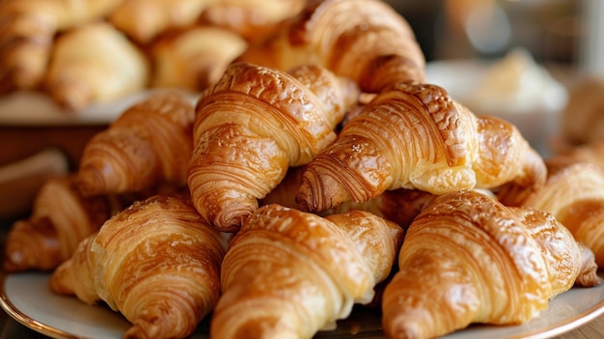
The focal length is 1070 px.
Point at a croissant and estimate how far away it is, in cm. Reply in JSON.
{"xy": [419, 151], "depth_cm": 57.2}
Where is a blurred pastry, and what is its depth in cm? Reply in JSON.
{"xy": [56, 225], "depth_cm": 68.5}
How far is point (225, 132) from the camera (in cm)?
58.4
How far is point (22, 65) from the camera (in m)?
0.862
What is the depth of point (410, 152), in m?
0.573
